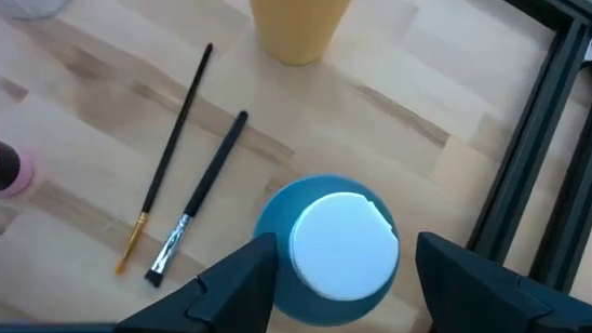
In a mirrored copy of the camera image, which side of the white cap @ (342, 240) would the pink bottle @ (4, 164) appear on: right or left?
Right
In a mirror-image copy of this photo, is the white cap @ (342, 240) to the left or right of the pink bottle @ (4, 164)?
Left
